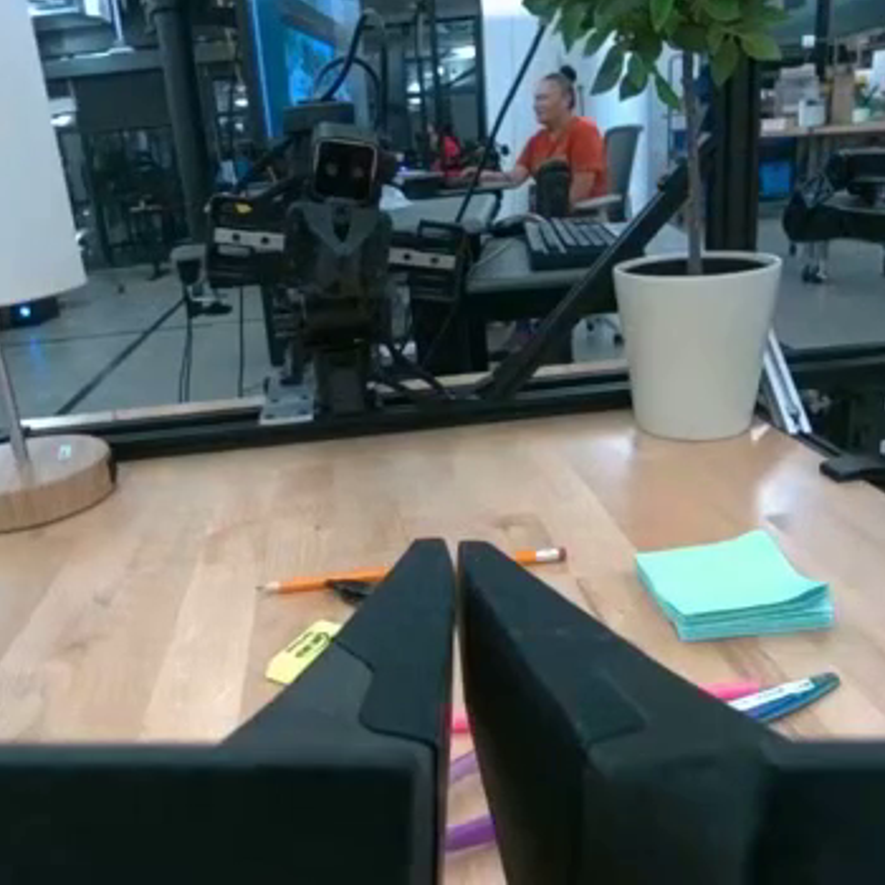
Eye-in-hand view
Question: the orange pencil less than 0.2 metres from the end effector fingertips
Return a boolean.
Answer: false

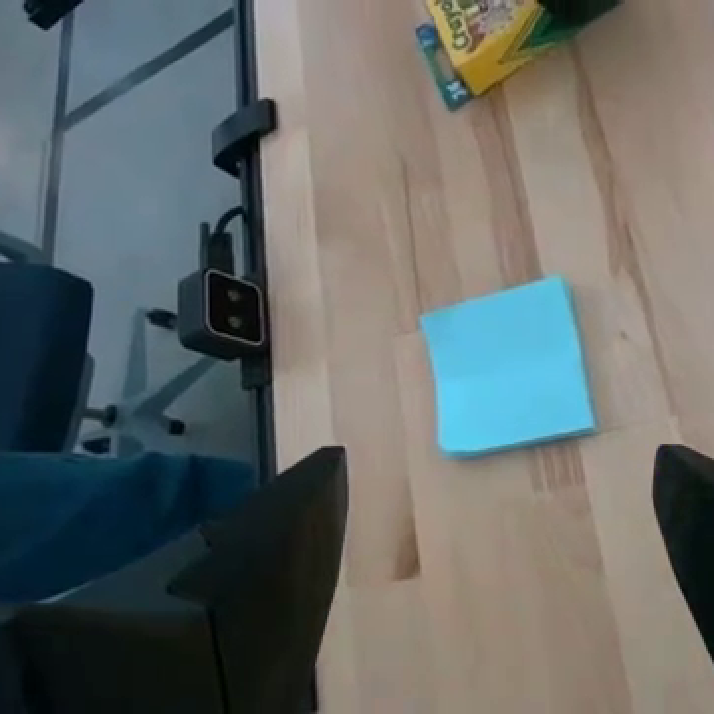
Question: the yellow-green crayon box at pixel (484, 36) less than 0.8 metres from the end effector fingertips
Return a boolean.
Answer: true

